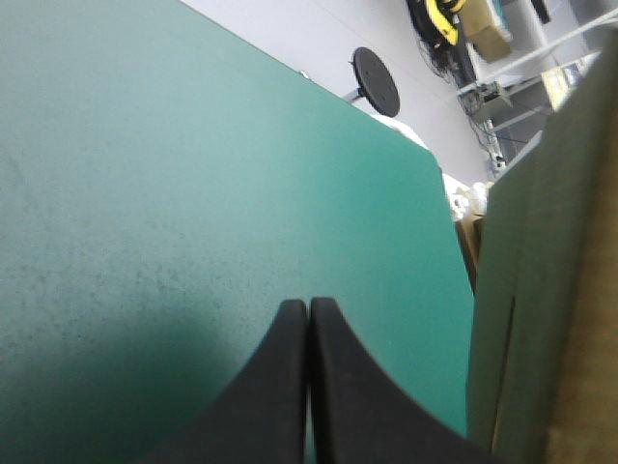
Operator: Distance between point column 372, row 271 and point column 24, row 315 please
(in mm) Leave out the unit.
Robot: 426
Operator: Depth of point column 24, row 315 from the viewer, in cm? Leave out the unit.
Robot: 31
